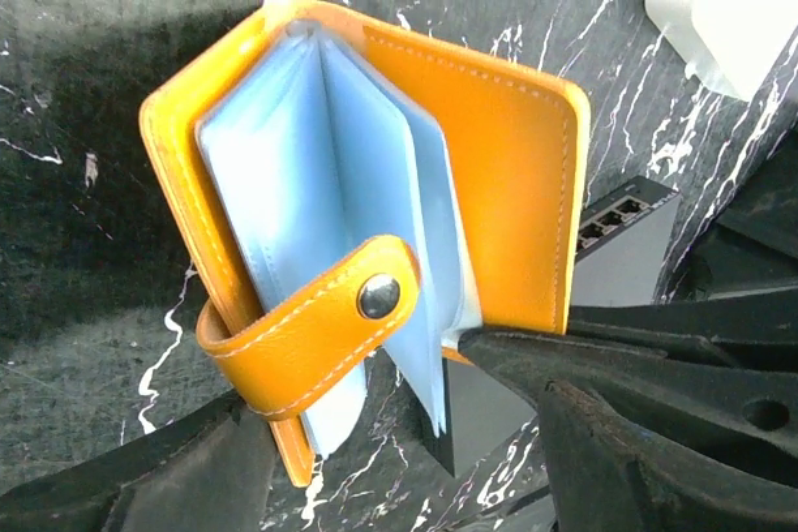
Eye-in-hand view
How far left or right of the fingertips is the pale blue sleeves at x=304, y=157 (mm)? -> left 21 millimetres
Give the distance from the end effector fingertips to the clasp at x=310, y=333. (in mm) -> 51 millimetres
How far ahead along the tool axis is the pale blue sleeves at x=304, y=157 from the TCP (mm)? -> 18 millimetres
